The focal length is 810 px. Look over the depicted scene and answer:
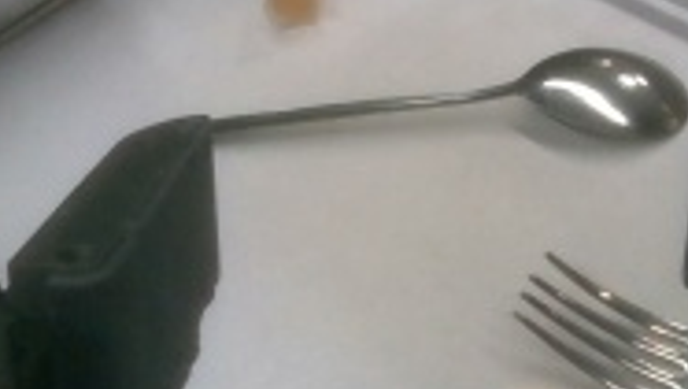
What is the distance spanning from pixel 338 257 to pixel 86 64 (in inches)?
6.08

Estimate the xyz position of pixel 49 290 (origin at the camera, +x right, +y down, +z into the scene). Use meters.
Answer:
(-0.024, 0.008, 0.069)

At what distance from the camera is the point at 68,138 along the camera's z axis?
30.3 centimetres

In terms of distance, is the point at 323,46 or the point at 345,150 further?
the point at 323,46

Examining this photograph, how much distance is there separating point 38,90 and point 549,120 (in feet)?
0.664

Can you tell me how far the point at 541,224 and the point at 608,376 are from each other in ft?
0.159

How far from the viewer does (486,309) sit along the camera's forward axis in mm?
217

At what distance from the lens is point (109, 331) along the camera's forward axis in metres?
0.071

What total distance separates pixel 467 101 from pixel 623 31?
0.062 meters

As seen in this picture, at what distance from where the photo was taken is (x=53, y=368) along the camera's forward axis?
2.78 inches

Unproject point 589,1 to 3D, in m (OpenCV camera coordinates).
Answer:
(0.089, -0.070, 0.282)

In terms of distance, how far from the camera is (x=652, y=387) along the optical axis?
0.629 ft

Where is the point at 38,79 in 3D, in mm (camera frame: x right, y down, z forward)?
(-124, -47, 331)

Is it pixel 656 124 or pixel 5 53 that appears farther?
pixel 5 53

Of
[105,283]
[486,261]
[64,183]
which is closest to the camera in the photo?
[105,283]

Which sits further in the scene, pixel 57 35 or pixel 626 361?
pixel 57 35

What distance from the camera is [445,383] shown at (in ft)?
0.679

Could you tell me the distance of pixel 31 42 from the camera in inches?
13.75

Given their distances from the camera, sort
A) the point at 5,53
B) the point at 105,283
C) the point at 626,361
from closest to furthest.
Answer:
1. the point at 105,283
2. the point at 626,361
3. the point at 5,53

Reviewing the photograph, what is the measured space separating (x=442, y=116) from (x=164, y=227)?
0.624 feet

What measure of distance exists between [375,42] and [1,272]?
5.87 inches

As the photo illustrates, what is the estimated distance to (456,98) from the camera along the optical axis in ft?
0.851

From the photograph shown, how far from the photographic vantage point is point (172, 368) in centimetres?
8.7
